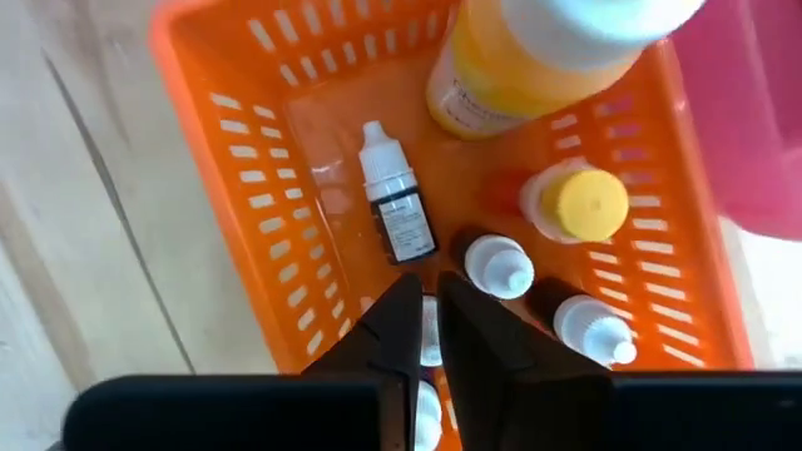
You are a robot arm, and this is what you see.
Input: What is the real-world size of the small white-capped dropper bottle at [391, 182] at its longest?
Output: 4.9 cm.
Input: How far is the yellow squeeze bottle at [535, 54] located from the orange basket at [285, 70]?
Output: 8.8 cm.
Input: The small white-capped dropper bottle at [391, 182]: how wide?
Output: 1.6 cm.
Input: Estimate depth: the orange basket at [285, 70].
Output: 12.8 cm.
